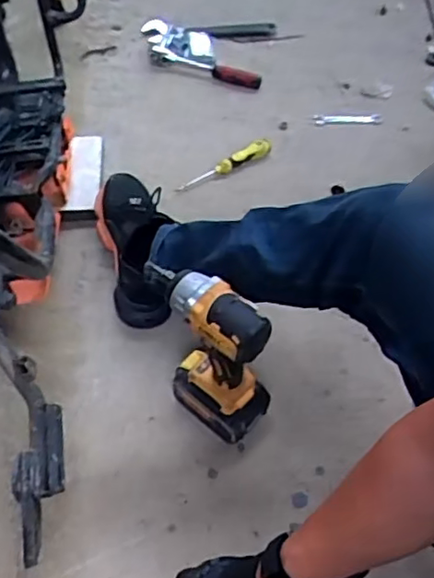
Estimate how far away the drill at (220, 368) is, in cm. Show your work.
Edges: (222, 279), (222, 439)
Actual size parallel to the image plane ~ 20.2 cm
Size in pixels = 439 - 279 = 160 px
Focal length ~ 610 px
Depth = focal length * actual size / size in pixels = 610 * 20.2 / 160 = 77.0 cm
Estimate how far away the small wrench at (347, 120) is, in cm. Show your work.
Edges: (312, 120), (382, 119)
Actual size parallel to the image plane ~ 14.0 cm
Size in pixels = sqrt((382 - 312)**2 + (120 - 119)**2) = 70 px
Depth = focal length * actual size / size in pixels = 610 * 14.0 / 70 = 122.0 cm
